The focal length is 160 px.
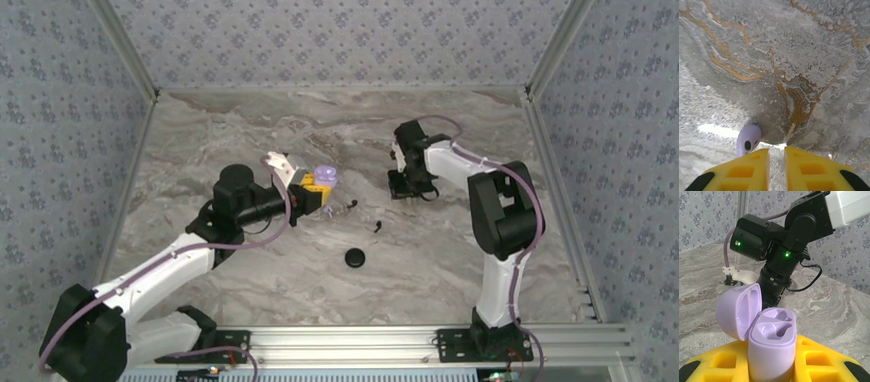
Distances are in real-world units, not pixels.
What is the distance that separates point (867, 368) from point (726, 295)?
416 mm

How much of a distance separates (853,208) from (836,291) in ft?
1.339

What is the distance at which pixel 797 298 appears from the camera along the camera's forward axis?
505mm

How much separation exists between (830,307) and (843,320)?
0.057 meters

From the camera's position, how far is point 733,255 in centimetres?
63.8

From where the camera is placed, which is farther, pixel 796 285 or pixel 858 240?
pixel 858 240

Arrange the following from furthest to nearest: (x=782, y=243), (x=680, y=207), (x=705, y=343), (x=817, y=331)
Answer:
(x=680, y=207)
(x=817, y=331)
(x=705, y=343)
(x=782, y=243)

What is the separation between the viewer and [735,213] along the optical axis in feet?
2.556

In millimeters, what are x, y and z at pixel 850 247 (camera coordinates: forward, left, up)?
(647, -311, 157)

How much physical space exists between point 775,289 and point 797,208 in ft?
0.483

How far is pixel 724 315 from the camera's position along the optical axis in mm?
62

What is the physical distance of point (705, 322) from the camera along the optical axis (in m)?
0.359

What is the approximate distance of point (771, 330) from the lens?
0.248 feet

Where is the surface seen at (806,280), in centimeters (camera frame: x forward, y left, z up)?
(60.5, -12.3, 2.5)

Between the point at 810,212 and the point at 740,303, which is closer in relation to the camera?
the point at 740,303

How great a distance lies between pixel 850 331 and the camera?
440 mm

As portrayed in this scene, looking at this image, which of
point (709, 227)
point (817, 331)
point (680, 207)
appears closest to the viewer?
point (817, 331)

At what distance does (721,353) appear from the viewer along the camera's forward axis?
66 millimetres

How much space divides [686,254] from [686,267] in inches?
3.31

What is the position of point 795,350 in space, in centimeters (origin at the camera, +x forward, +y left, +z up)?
(7.1, -1.0, -2.9)

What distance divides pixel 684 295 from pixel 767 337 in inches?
16.20

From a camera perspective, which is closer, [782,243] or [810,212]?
[810,212]

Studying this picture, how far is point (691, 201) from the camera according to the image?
0.546m
